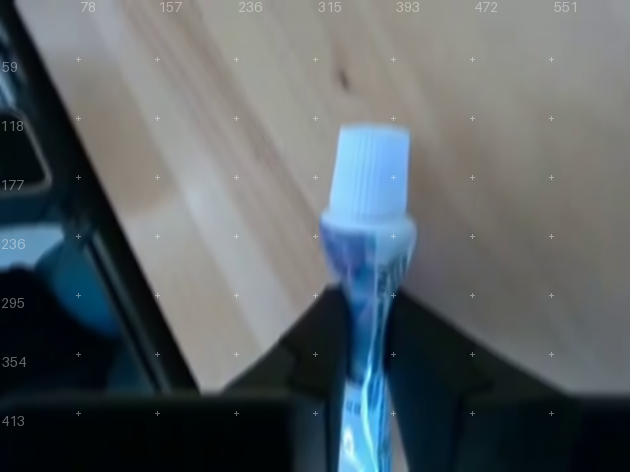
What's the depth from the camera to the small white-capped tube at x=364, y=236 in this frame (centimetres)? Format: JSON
{"value_cm": 9}
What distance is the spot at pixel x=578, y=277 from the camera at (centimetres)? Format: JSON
{"value_cm": 9}
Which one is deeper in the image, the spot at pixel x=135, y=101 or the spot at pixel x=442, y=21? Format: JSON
{"value": "spot at pixel x=135, y=101"}
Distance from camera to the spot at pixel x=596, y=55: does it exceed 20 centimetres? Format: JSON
{"value": false}
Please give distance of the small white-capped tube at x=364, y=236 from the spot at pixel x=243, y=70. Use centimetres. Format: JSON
{"value_cm": 7}
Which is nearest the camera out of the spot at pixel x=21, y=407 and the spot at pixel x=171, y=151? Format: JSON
{"value": "spot at pixel x=21, y=407"}
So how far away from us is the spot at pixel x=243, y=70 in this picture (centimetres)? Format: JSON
{"value_cm": 13}
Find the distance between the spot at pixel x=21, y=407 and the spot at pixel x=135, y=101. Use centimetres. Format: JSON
{"value_cm": 15}
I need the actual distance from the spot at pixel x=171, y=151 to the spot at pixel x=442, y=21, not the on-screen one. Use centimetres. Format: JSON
{"value_cm": 10}
